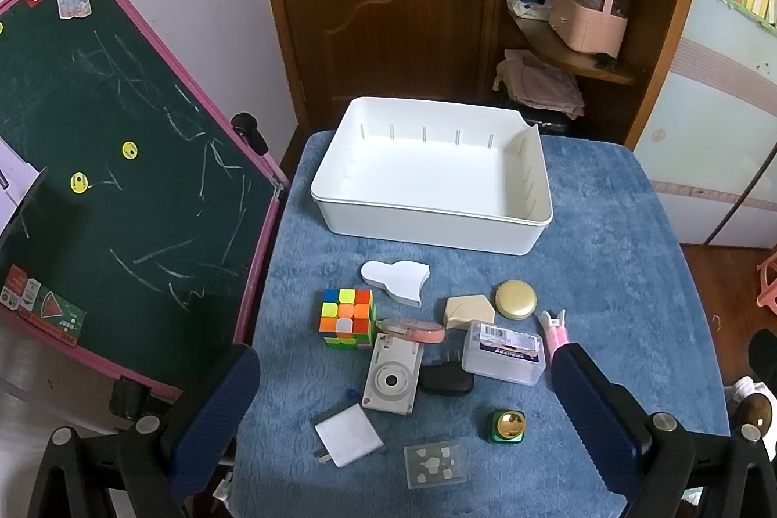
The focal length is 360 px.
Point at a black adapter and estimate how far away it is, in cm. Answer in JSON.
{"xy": [446, 378], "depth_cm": 37.0}
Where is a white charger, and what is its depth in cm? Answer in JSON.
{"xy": [348, 434], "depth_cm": 33.1}
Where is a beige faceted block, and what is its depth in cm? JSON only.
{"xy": [468, 311], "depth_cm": 41.6}
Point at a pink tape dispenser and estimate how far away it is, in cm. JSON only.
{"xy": [413, 328], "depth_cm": 39.2}
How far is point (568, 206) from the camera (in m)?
0.535
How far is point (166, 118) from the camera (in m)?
0.474
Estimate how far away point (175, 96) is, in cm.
49.0
